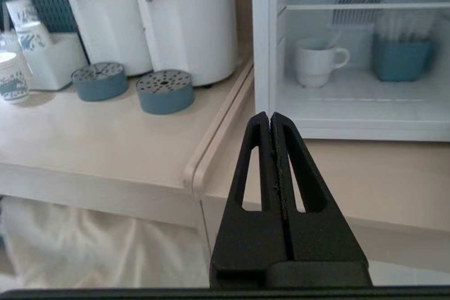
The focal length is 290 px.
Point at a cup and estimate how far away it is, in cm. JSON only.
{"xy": [315, 65], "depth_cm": 51.6}
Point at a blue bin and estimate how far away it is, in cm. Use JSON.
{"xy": [400, 57], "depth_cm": 51.7}
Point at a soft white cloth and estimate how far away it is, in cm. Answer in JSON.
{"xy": [76, 247], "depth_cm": 81.8}
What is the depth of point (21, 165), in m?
0.488
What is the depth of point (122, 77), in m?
0.686
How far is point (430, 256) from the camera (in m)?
0.384
